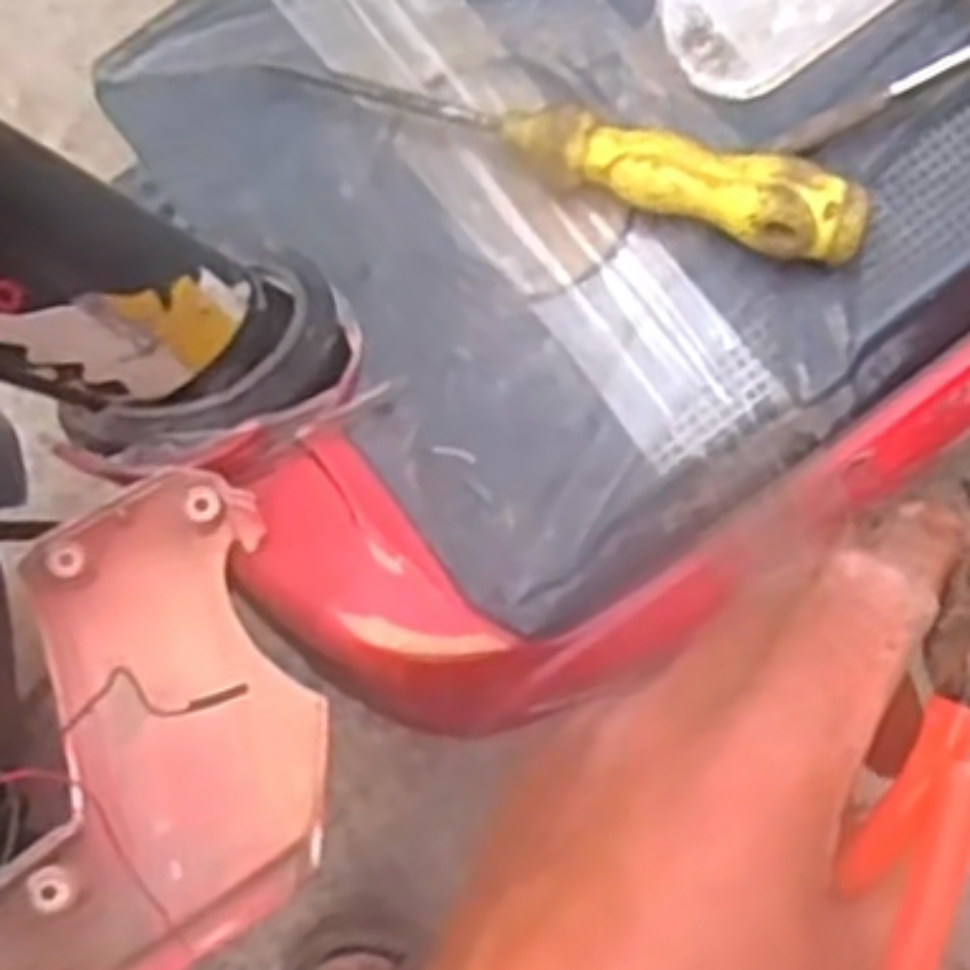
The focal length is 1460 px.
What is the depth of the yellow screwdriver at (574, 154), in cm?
47.3
